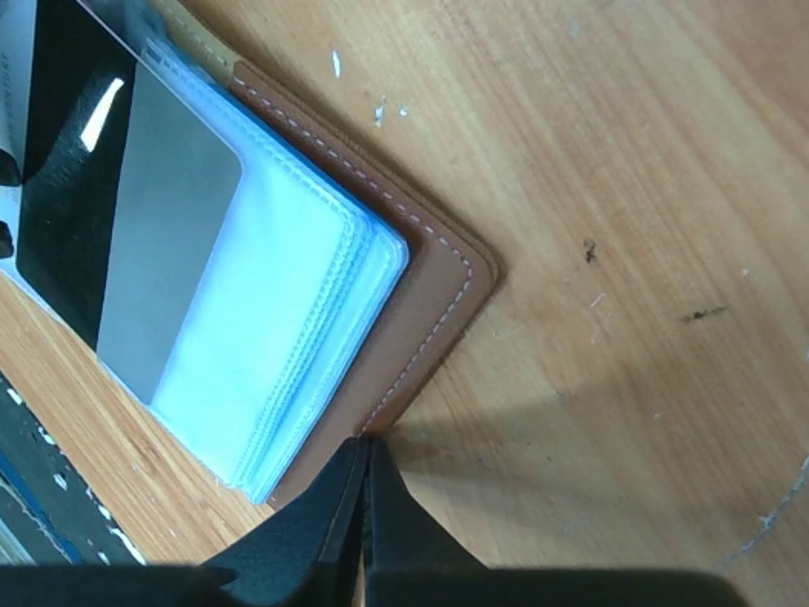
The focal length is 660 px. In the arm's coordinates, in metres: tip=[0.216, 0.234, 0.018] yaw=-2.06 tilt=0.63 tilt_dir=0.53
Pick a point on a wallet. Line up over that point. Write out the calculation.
Wallet: pixel (439, 292)
Where the gripper would land: (371, 445)
Offset right in the image ~ 0.019 m
Offset up in the image ~ 0.045 m
Image right, in the arm's axes = (cos(yaw), sin(yaw)) = (cos(-2.06), sin(-2.06)) = (-0.470, -0.883)
Image up, in the arm's axes = (-sin(yaw), cos(yaw)) = (0.883, -0.470)
Move = offset right * image right + offset up * image up = 0.019 * (-0.470, -0.883) + 0.045 * (0.883, -0.470) = (0.031, -0.038) m
Target = tip + move = (0.216, 0.234) + (0.031, -0.038) = (0.247, 0.196) m
Distance to move = sqrt(0.031**2 + (-0.038)**2) = 0.049 m
Lined up already (within 0.02 m)? 0.049 >= 0.02, so no
